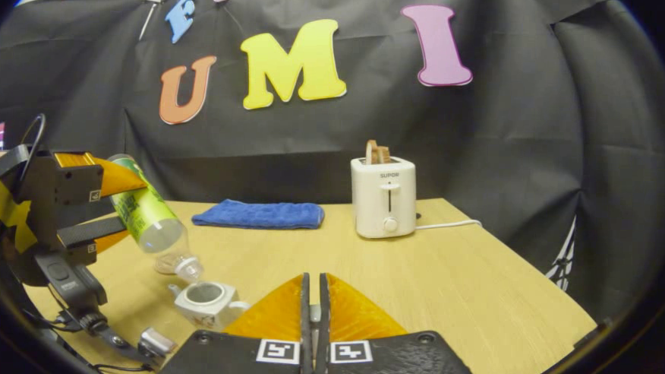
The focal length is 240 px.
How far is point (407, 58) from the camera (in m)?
0.570
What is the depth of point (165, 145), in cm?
86.1
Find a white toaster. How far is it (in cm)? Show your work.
Position in the image: (382, 182)
Opposite edges: (352, 198), (415, 196)
Size in the image = √((415 − 352)² + (198 − 196)²) = 63 px
Physical size ≈ 12.4 cm
Distance from the camera = focal length × physical size ÷ size in the image = 240 × 12.4 ÷ 63 = 47.2 cm
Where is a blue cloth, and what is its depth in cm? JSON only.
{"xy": [230, 214], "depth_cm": 60.1}
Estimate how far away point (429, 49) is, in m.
0.533
